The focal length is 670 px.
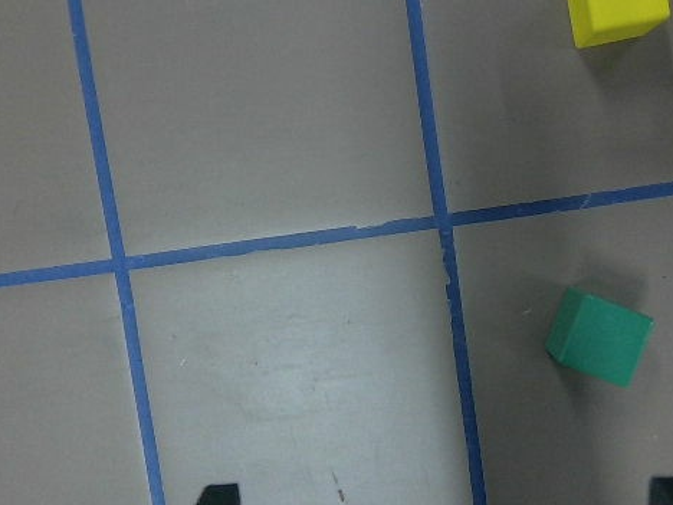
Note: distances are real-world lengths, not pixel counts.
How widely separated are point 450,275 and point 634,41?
8.27 inches

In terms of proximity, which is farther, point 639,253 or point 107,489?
point 107,489

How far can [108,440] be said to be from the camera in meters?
0.514

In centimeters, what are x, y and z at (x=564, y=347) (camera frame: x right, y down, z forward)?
(14.9, 6.2, 42.7)

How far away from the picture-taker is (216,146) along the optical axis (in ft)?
1.607

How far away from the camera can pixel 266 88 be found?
19.02 inches

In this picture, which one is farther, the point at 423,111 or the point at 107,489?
the point at 107,489

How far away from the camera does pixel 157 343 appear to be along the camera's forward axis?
50.5 centimetres

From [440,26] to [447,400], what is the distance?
0.270 m

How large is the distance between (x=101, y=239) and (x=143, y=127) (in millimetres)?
88

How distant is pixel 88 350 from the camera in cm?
51.0

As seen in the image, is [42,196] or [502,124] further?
[42,196]

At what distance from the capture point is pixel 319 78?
0.479m

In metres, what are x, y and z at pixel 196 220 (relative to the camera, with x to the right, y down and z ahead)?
(-0.102, -0.023, 0.495)

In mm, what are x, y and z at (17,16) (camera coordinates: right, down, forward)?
(-227, -169, 497)

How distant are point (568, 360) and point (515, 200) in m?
0.119

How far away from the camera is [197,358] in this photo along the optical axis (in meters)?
0.503

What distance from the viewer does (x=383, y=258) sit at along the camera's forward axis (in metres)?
0.484

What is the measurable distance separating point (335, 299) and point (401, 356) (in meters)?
0.064

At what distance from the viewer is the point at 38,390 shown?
0.517 m

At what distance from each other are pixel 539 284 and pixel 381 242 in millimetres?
119
